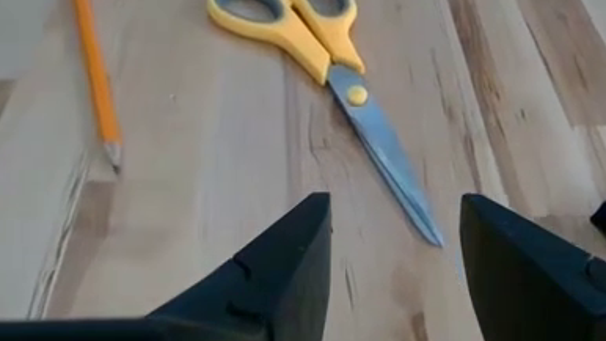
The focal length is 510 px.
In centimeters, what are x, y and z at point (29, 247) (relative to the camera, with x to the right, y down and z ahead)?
(-10.0, 2.8, 20.1)

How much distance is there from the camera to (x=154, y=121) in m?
0.235

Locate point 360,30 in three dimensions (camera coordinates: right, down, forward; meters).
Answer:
(0.032, -0.077, 0.273)

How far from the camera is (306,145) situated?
229 millimetres

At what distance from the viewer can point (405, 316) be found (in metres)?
0.186

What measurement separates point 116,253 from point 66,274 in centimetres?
1.7

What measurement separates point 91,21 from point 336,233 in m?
0.171

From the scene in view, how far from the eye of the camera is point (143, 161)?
0.223 metres

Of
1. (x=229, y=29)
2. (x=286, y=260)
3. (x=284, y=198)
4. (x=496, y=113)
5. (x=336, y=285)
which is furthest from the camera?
(x=229, y=29)

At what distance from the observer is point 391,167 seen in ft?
0.723

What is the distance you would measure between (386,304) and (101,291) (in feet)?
0.334

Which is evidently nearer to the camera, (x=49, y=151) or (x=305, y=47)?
(x=49, y=151)

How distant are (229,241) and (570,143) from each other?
162mm

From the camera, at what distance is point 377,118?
23.3cm

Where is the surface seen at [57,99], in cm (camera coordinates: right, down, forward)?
(-11.1, -3.3, 24.1)

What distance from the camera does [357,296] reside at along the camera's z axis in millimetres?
191

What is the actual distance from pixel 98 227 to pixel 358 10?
17.5 centimetres

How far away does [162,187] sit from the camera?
0.216m

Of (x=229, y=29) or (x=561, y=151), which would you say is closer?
(x=561, y=151)

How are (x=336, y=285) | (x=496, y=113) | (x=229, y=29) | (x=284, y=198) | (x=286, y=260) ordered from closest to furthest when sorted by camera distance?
(x=286, y=260), (x=336, y=285), (x=284, y=198), (x=496, y=113), (x=229, y=29)

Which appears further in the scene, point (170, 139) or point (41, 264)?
point (170, 139)

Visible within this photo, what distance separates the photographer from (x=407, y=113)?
0.240 meters

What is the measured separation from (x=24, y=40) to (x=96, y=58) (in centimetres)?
4.3
